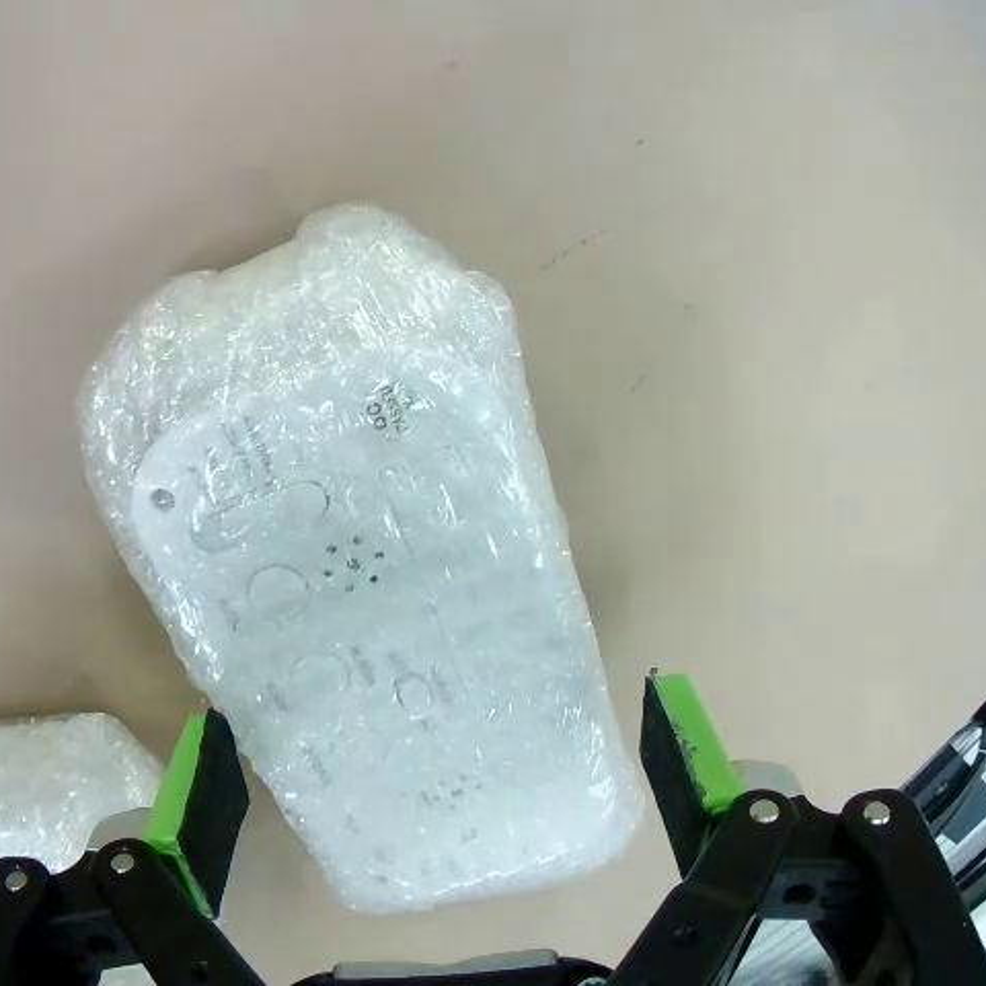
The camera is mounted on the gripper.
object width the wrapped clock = 7.8 cm
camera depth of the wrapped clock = 13.5 cm
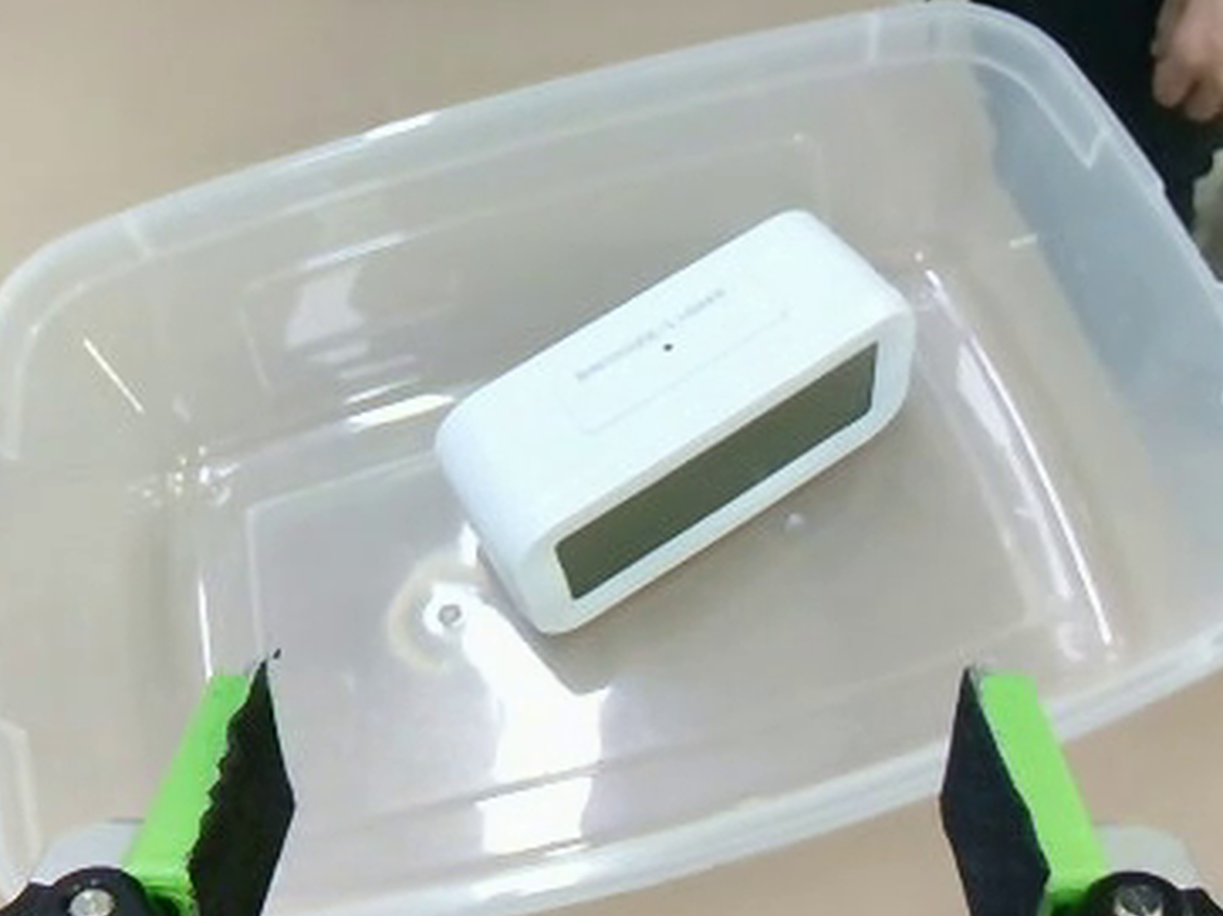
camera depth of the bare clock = 31.9 cm
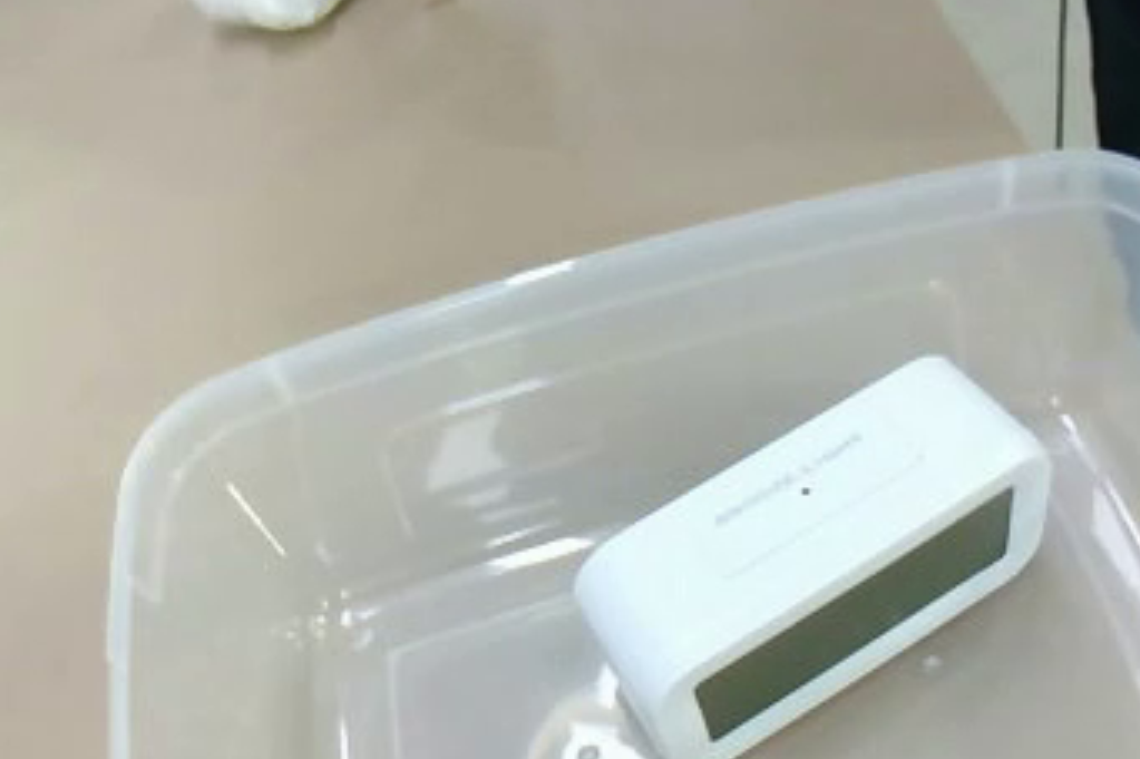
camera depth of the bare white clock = 31.9 cm
